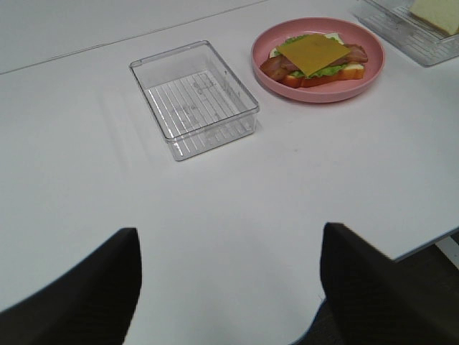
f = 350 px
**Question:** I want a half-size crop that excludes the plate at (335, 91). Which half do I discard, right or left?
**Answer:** Right.

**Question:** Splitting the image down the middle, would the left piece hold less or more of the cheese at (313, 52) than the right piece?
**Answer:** Less.

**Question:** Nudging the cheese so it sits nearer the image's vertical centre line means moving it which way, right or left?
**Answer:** Left.

